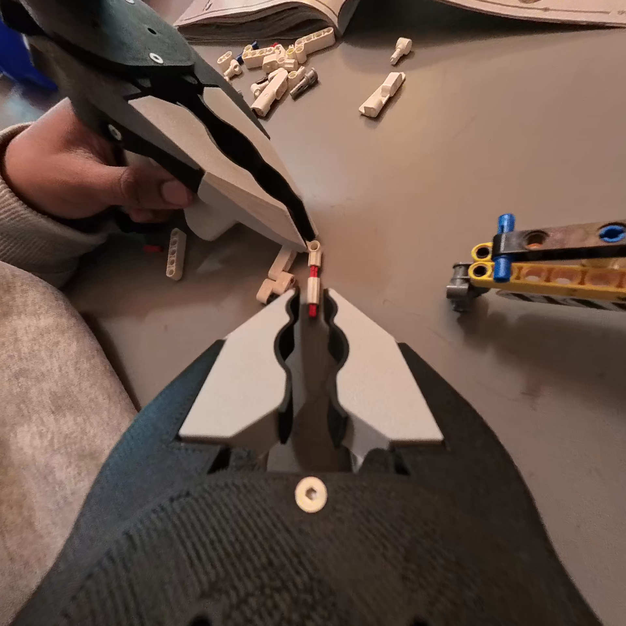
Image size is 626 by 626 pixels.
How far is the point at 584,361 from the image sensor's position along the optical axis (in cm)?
11.4

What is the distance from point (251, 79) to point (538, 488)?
0.335 meters

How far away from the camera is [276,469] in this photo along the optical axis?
13.9cm

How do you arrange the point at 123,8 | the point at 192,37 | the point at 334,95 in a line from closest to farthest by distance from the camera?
the point at 123,8 → the point at 334,95 → the point at 192,37

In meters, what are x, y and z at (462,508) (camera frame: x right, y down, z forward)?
(0.027, 0.036, 0.048)

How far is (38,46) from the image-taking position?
0.101 meters

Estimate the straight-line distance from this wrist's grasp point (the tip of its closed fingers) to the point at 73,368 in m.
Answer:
0.157

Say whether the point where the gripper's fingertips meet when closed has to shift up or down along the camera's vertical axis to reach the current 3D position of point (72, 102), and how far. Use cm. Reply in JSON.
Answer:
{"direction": "up", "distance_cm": 7.3}

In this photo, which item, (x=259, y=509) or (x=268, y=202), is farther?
(x=268, y=202)

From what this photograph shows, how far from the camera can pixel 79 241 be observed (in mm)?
185

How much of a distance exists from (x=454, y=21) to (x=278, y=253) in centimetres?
20.4

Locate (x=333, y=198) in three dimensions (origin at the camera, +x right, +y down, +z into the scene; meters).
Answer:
(0.014, -0.075, 0.173)

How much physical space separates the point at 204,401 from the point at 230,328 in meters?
0.102

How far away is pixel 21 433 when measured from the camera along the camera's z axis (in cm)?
14.1

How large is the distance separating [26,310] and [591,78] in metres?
0.356

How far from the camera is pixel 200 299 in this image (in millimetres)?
183

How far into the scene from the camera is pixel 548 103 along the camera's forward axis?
0.485 feet

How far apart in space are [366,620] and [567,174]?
0.196 metres

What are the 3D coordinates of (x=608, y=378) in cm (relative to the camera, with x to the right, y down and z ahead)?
(12.4, 2.8, 11.1)

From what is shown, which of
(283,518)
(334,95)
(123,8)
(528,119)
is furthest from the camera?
(334,95)

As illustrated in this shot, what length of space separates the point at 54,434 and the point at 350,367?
176 mm

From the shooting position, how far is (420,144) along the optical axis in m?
0.165

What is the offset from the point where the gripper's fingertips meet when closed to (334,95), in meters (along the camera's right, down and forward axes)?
(0.016, -0.148, 0.043)

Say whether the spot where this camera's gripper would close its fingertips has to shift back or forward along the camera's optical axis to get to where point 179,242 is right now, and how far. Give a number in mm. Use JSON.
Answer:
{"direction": "forward", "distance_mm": 40}

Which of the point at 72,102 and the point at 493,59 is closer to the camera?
the point at 72,102

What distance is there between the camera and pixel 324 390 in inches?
5.62

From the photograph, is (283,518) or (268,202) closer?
(283,518)
